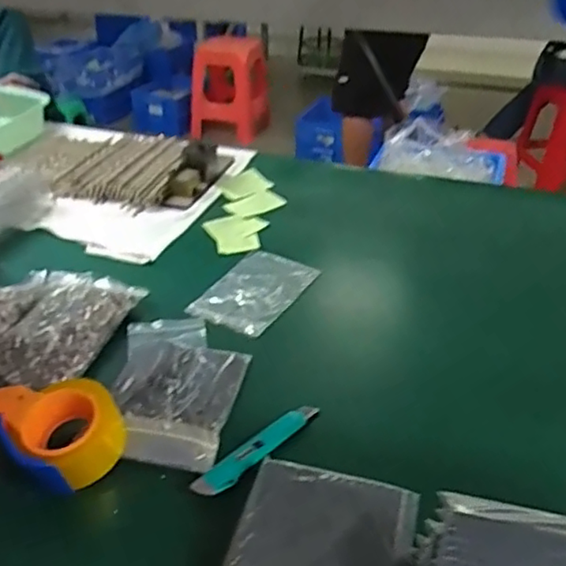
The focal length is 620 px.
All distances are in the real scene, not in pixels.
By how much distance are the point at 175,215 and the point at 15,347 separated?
0.425 meters

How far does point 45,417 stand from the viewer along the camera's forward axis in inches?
25.04

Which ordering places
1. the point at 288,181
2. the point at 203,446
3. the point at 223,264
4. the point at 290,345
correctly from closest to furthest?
the point at 203,446 < the point at 290,345 < the point at 223,264 < the point at 288,181

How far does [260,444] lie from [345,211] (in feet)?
2.004

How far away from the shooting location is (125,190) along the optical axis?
1.131 metres

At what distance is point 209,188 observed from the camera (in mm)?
1204

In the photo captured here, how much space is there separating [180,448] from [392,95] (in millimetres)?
2290

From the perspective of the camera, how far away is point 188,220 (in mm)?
1108

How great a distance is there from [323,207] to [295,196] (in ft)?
0.198

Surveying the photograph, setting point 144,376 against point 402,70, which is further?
point 402,70

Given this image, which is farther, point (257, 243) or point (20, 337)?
point (257, 243)

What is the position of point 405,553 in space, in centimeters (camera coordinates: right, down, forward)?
(10.2, 22.6, 52.0)

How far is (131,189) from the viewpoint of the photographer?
1.132 meters

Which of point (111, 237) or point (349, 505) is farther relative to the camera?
point (111, 237)

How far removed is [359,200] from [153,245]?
15.66 inches

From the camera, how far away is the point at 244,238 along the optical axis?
104.3 cm

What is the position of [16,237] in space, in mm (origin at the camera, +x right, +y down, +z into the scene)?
(-456, -79, 1049)

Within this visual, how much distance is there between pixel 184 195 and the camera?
1162 millimetres

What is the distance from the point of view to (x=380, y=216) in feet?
3.932

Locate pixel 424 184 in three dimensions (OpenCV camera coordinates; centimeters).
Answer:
(27.3, -19.1, 122.5)

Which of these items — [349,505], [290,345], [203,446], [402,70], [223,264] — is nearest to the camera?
[349,505]

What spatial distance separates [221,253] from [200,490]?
0.468 meters

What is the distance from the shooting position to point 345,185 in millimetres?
1207
